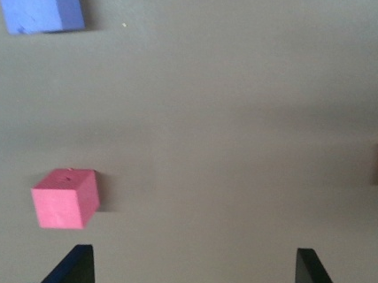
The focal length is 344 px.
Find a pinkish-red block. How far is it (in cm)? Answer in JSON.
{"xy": [65, 198], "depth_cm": 43.9}
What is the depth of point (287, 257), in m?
0.52
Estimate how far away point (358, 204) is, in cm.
48.3
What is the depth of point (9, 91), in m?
0.46
